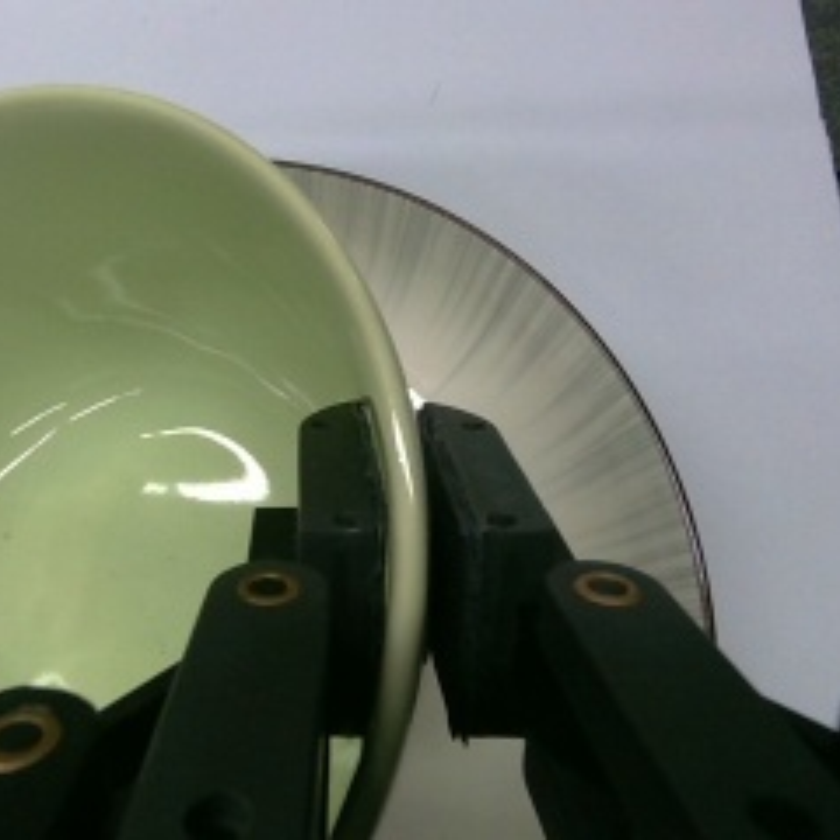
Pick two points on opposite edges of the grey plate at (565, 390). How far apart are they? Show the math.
Physical size ≈ 10.5 cm
Edges: (304, 164), (702, 553)
Size in the image = √((702 - 304)² + (553 - 164)²) = 557 px
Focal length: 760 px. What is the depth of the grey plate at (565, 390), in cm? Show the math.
Depth = focal length × physical size / size in the image = 760 × 10.5 / 557 = 14.3 cm
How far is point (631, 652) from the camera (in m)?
0.061
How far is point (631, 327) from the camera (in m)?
0.163
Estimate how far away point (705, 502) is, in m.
0.148
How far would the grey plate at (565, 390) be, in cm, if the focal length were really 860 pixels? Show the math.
Depth = focal length × physical size / size in the image = 860 × 10.5 / 557 = 16.2 cm
